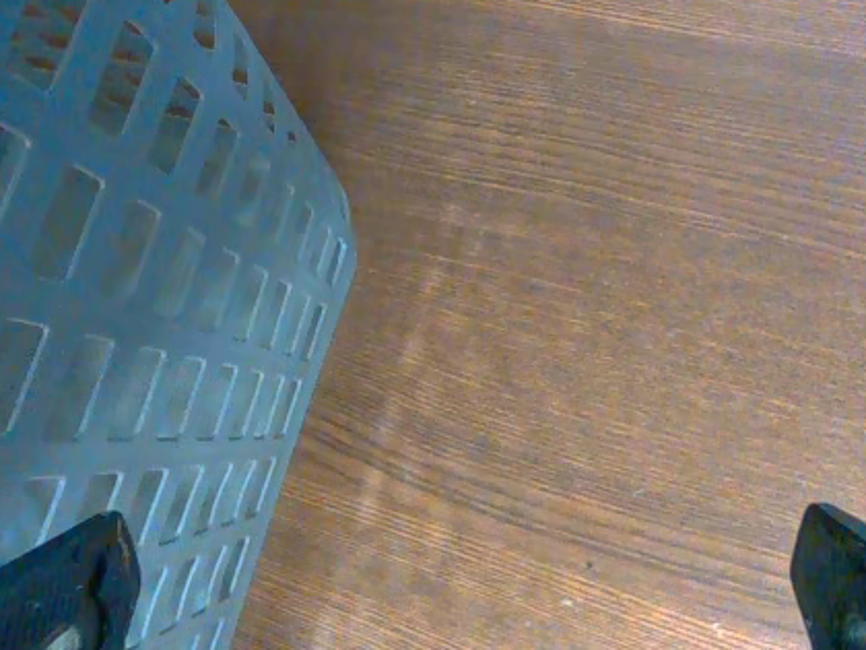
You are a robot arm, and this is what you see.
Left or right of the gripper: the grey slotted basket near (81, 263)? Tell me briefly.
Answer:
Horizontally, the grey slotted basket near (81, 263) is offset from the gripper to the left.
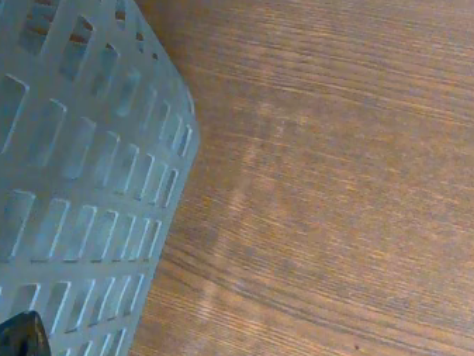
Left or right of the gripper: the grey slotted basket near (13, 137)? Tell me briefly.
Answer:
Horizontally, the grey slotted basket near (13, 137) is offset from the gripper to the left.
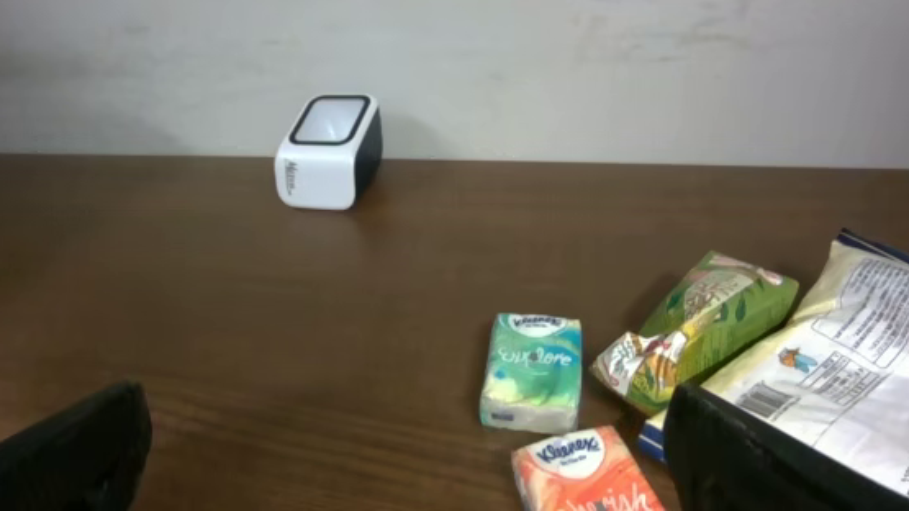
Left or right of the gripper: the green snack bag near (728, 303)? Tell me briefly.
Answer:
Horizontally, the green snack bag near (728, 303) is offset from the gripper to the right.
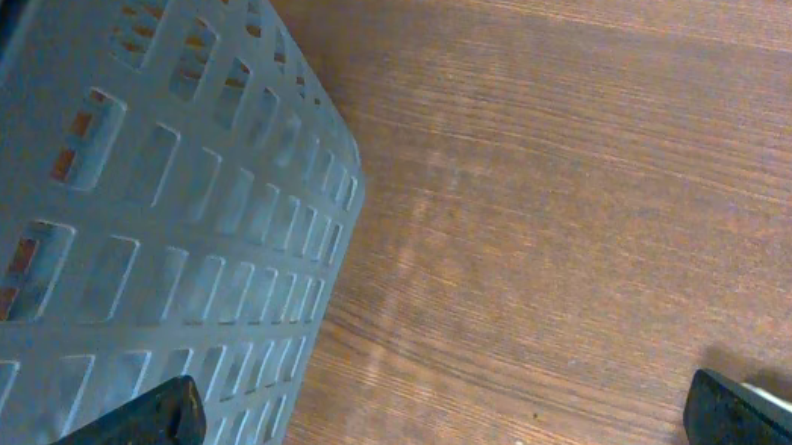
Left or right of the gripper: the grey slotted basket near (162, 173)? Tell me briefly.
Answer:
Horizontally, the grey slotted basket near (162, 173) is offset from the gripper to the left.
